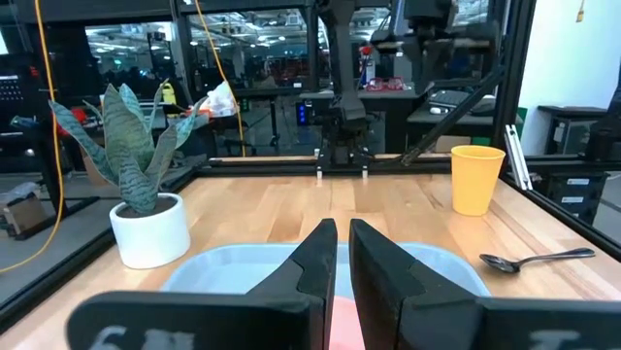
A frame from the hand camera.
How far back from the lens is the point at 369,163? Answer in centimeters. 77.2 centimeters
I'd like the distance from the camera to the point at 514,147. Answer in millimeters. 677 millimeters
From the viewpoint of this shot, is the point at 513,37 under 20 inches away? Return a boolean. False
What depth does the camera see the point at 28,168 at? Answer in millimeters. 3212 millimeters
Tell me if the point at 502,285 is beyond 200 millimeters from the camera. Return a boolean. True
